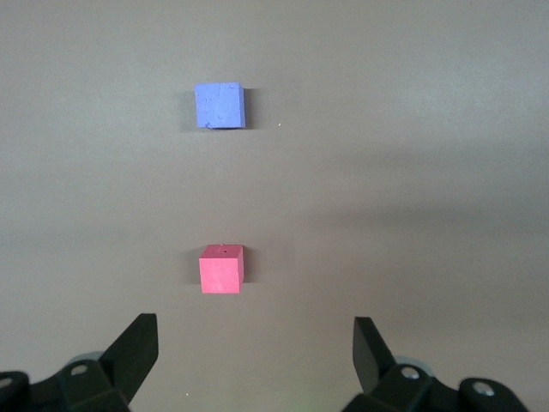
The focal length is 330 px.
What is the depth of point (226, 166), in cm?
53.2
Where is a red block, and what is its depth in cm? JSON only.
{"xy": [221, 261], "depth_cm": 50.8}
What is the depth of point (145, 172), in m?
0.536
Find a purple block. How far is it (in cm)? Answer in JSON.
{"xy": [220, 100], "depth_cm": 45.4}
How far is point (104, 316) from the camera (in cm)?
59.7
